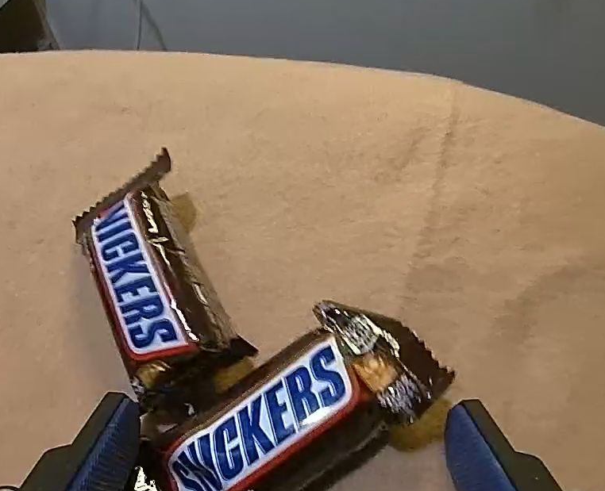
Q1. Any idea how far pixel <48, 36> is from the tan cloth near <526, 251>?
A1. 823 mm.

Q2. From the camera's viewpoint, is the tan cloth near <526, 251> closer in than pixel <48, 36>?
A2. Yes.

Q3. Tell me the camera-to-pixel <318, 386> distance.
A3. 107 mm.

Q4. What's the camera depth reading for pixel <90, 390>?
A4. 128 mm.

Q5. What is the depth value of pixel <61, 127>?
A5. 188 mm.

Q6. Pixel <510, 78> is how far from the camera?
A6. 588 mm.

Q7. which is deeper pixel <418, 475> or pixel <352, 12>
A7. Pixel <352, 12>.

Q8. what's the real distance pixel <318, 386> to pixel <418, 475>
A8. 38 mm.

